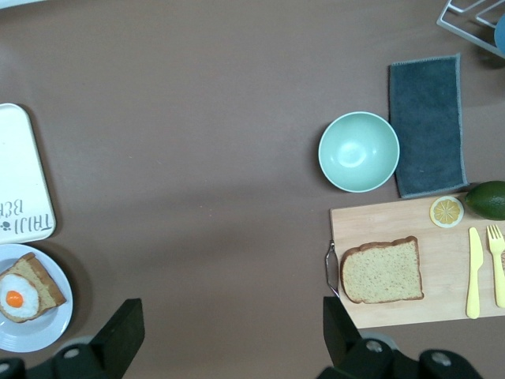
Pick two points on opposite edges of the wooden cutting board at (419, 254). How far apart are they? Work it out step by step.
True size ≈ 23.4 cm
Endpoints: (415, 199), (426, 321)
Size in pixels = √((426 − 415)² + (321 − 199)²) = 122 px
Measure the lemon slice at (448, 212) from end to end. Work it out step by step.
True size ≈ 5.9 cm
Endpoints: (430, 212), (463, 212)
Size in pixels = 463 − 430 = 33 px
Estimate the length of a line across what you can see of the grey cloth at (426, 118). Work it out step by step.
True size ≈ 24.1 cm
Endpoints: (423, 59), (431, 194)
Size in pixels = √((431 − 423)² + (194 − 59)²) = 135 px
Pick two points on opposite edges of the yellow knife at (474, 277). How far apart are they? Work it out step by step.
True size ≈ 16.7 cm
Endpoints: (473, 318), (476, 230)
Size in pixels = √((476 − 473)² + (318 − 230)²) = 88 px
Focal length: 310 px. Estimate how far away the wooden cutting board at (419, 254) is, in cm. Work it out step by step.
Depth = focal length × true size / size in pixels = 310 × 23.4 / 122 = 59.5 cm
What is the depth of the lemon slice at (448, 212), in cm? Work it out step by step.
Depth = focal length × true size / size in pixels = 310 × 5.9 / 33 = 55.4 cm
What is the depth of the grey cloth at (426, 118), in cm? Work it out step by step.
Depth = focal length × true size / size in pixels = 310 × 24.1 / 135 = 55.3 cm
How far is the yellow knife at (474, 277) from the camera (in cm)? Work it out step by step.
Depth = focal length × true size / size in pixels = 310 × 16.7 / 88 = 58.8 cm
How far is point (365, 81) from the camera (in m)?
0.54
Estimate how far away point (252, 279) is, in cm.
59.2
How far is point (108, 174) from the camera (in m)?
0.58
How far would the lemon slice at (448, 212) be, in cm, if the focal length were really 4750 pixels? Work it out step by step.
Depth = focal length × true size / size in pixels = 4750 × 5.9 / 33 = 849.2 cm
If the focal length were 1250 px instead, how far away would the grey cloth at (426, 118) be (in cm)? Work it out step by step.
Depth = focal length × true size / size in pixels = 1250 × 24.1 / 135 = 223.1 cm
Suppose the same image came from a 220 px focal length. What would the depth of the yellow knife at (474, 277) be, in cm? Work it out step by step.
Depth = focal length × true size / size in pixels = 220 × 16.7 / 88 = 41.8 cm
